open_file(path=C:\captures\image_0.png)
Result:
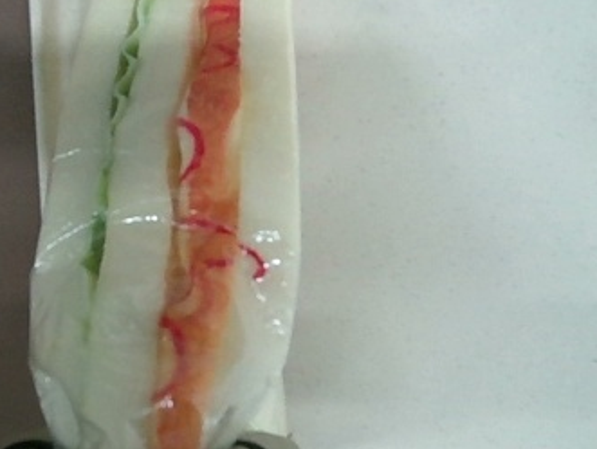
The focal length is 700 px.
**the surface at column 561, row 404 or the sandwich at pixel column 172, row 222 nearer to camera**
sandwich at pixel column 172, row 222

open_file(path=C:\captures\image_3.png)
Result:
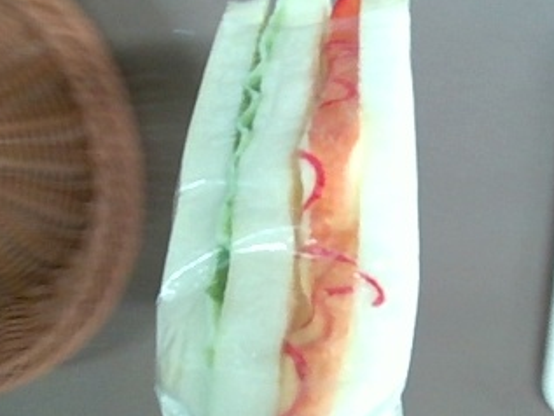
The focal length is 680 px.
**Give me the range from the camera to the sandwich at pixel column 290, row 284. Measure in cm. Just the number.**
12.2

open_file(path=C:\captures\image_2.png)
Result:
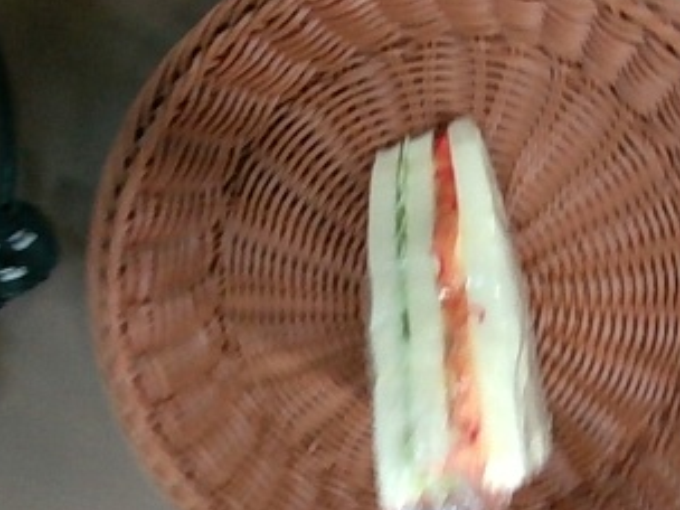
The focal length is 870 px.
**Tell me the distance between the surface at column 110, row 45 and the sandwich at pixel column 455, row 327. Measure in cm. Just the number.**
20.6

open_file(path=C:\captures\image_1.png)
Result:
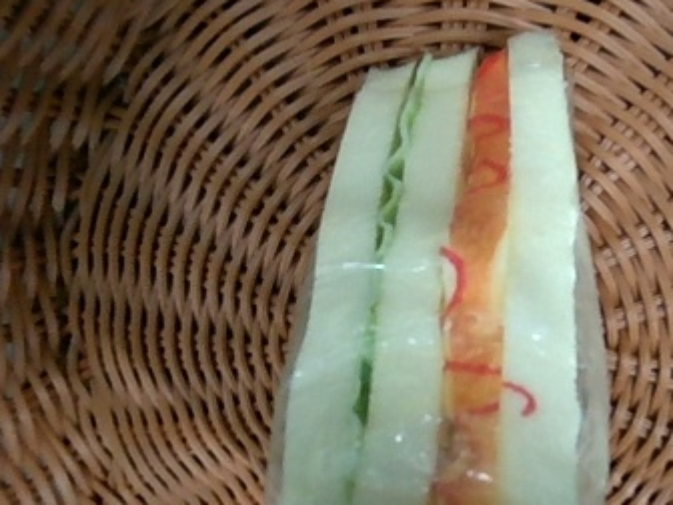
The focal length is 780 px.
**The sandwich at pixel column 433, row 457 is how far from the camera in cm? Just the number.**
11.8

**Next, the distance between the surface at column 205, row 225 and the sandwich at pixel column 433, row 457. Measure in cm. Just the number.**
11.3

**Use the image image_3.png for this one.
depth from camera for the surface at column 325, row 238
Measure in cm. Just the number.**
12.6

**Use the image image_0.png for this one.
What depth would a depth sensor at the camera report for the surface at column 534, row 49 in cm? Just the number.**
19.0

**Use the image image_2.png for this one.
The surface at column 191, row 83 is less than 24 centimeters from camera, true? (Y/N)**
N

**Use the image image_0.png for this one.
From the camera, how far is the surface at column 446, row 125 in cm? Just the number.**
19.6

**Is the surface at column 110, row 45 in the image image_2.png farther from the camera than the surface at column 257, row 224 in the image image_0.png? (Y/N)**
Y

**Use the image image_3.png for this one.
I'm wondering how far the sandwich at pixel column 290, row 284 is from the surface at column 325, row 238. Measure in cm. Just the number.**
1.1

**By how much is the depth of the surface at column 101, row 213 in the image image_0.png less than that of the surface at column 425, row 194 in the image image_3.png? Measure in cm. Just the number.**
27.9

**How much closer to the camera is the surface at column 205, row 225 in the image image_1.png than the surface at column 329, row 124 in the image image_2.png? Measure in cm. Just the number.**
16.1

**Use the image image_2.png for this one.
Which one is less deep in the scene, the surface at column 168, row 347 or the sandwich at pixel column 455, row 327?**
sandwich at pixel column 455, row 327

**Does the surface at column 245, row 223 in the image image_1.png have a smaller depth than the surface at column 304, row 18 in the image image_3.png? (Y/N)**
N

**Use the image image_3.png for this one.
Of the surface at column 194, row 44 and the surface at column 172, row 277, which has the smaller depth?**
surface at column 172, row 277

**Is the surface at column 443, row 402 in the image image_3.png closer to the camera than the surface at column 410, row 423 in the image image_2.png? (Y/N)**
N

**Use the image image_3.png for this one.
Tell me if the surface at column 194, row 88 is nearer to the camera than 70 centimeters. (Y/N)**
Y

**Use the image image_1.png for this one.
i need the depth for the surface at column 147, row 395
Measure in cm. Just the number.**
22.4

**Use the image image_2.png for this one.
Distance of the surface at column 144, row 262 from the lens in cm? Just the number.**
37.4

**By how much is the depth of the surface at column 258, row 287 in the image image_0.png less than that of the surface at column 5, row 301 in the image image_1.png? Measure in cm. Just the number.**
8.9

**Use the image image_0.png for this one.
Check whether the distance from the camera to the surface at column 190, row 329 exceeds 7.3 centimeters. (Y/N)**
Y

